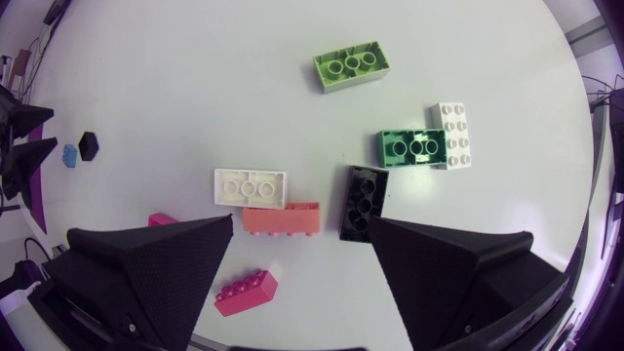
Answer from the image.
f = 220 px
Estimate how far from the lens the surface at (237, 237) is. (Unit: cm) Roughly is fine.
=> 21 cm
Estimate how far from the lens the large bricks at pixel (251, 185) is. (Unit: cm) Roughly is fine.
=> 18 cm
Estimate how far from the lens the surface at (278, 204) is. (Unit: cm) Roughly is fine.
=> 18 cm
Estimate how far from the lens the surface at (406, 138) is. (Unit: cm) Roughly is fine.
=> 18 cm
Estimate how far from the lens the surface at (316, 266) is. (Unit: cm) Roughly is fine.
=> 20 cm
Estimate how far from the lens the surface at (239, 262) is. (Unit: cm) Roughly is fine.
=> 21 cm
